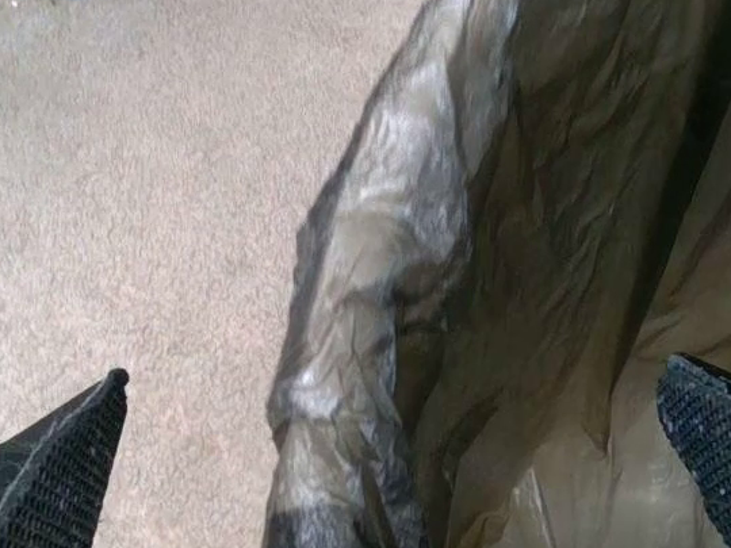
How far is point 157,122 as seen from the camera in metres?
0.49

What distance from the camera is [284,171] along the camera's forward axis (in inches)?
18.24

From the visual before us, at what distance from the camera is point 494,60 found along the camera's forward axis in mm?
122

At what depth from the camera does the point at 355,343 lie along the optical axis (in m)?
0.10

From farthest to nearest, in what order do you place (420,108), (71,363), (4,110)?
(4,110) > (71,363) > (420,108)

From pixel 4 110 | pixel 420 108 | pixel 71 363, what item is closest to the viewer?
pixel 420 108

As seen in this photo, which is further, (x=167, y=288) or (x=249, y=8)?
(x=249, y=8)

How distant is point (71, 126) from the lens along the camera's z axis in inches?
19.65

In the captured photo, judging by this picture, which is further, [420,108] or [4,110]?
[4,110]

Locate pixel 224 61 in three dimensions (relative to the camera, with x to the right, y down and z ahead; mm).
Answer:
(-110, -123, 515)

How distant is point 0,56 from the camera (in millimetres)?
538

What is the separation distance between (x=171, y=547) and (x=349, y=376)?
0.30m

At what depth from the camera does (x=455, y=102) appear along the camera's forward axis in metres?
0.12

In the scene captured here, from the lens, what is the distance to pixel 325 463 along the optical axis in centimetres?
8.9

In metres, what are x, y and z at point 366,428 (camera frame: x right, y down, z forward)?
(0.000, 0.016, 0.093)

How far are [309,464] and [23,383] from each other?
38.4cm

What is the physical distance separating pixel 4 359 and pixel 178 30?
237 mm

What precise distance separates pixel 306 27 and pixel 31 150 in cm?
22.0

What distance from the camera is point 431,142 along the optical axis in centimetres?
11.2

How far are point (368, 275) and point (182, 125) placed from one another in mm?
419

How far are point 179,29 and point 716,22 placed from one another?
0.45 m

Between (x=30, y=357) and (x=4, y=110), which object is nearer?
(x=30, y=357)

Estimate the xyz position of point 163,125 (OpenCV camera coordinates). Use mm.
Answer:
(-151, -83, 493)
